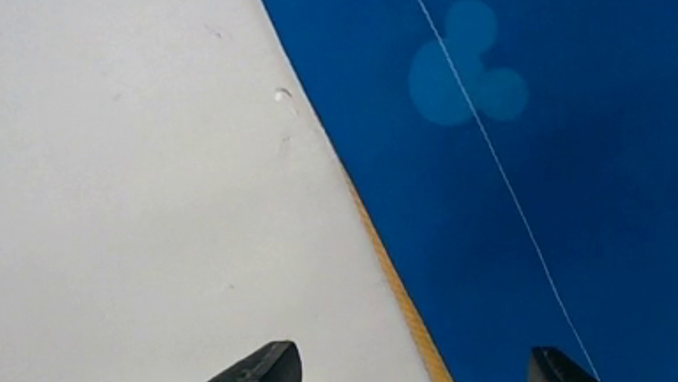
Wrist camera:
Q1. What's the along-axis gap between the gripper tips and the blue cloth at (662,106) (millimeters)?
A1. 78 mm.

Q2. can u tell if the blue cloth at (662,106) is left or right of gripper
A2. Right.

